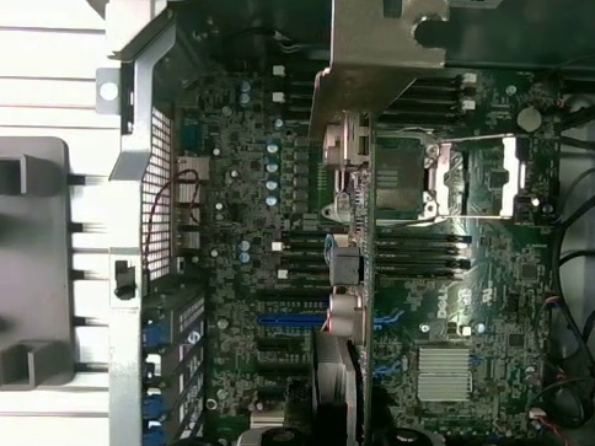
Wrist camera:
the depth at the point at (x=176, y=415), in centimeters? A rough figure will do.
30
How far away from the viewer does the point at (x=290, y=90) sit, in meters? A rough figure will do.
0.39
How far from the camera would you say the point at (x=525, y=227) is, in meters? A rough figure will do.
0.39
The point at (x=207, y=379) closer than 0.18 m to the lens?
No.
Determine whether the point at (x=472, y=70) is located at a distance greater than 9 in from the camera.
Yes.
